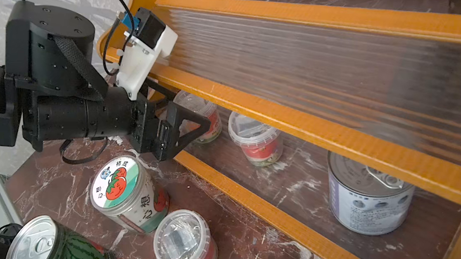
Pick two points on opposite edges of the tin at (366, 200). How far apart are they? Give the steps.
Physical size ≈ 7.7 cm
Endpoints: (329, 185), (405, 217)
Size in the image = √((405 - 329)² + (217 - 185)²) = 82 px
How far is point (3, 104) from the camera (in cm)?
27.0
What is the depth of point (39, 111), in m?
0.278
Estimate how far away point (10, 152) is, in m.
0.709
